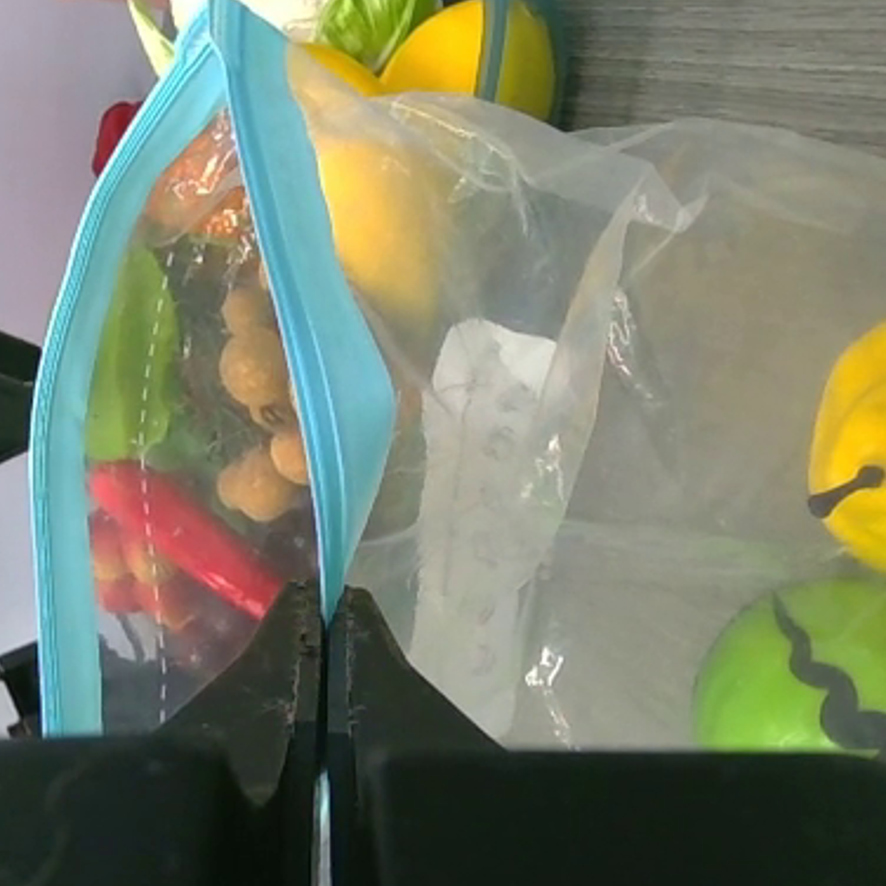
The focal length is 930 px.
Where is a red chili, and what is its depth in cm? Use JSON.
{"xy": [142, 498], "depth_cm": 16.6}
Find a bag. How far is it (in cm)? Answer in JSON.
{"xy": [326, 356], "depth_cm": 13.9}
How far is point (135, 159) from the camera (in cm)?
15.6
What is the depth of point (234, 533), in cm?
16.6
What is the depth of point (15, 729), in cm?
52.0
